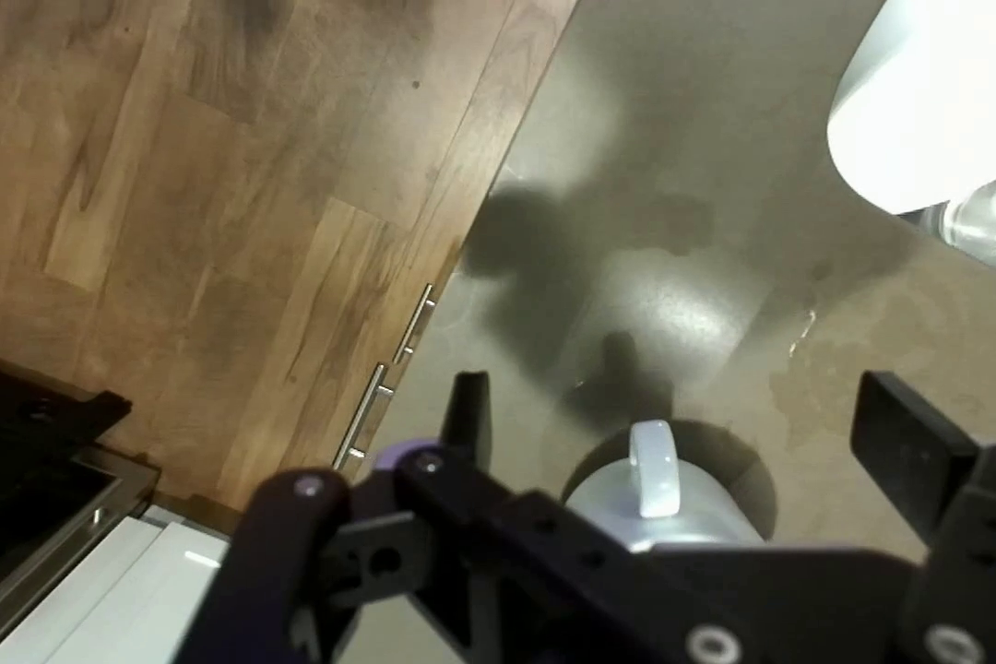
[request] From the white cup located at (654,501), in which camera directions and by how much does the handle located at (650,439) lie? Left/right, up/down, forward/back please.
[reply] left: 0.1 cm, up: 2.0 cm, forward: 0.2 cm
[request] Is the width of the handle greater than 3 cm?
[reply] no
